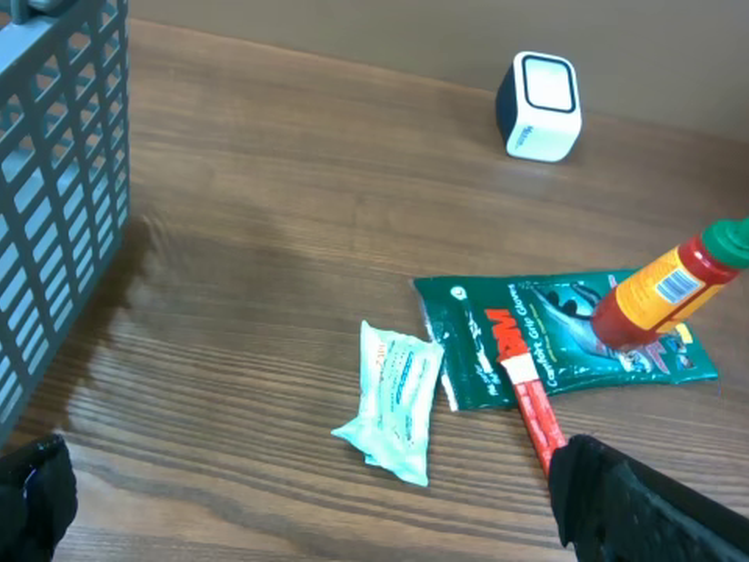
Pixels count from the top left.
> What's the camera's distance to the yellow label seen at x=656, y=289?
around 42.5 cm
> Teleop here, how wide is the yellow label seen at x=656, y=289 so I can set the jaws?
around 4.0 cm
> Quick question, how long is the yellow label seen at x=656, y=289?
around 6.4 cm
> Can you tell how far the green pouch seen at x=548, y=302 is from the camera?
around 51.8 cm
